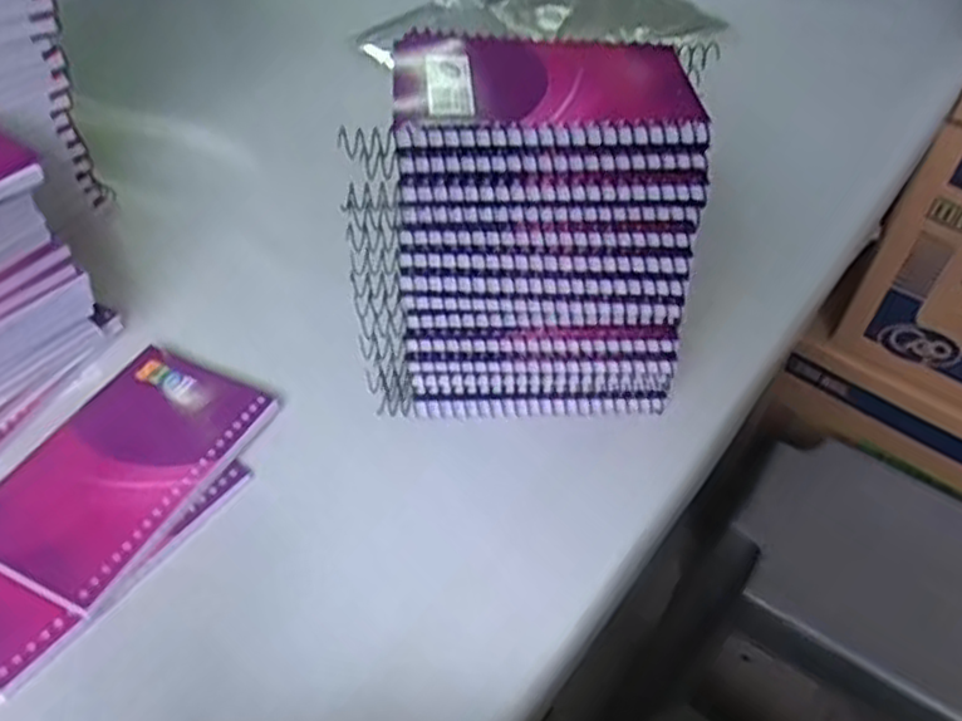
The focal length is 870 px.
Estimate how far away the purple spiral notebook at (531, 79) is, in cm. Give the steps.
Endpoints: (392, 79), (691, 85)
Actual size ≈ 13.1 cm
Size in the image = √((691 - 392)² + (85 - 79)²) = 299 px
Distance from the camera = focal length × actual size / size in the image = 870 × 13.1 / 299 = 38.1 cm
